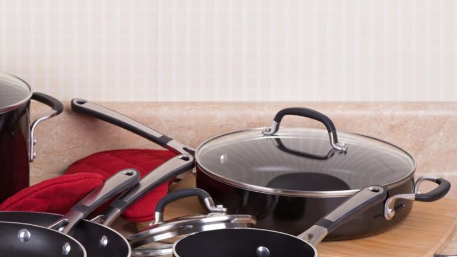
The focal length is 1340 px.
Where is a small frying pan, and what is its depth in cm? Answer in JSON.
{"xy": [6, 246], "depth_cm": 153.3}
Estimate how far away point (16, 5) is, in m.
1.896
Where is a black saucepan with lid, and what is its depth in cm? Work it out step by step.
Location: (297, 172)
Edge pixels: (72, 105), (442, 196)
Apparent size = √((442 - 72)² + (196 - 105)²) = 381 px
Physical size ≈ 46.4 cm
Distance from the camera = focal length · physical size / apparent size = 1340 · 46.4 / 381 = 163.2 cm
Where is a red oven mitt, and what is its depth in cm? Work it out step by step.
Location: (89, 180)
Edge pixels: (0, 204), (172, 156)
Apparent size = √((172 - 0)² + (204 - 156)²) = 179 px
Physical size ≈ 21.4 cm
Distance from the camera = focal length · physical size / apparent size = 1340 · 21.4 / 179 = 160.2 cm
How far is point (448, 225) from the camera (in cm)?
163.4
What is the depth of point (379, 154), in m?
1.668
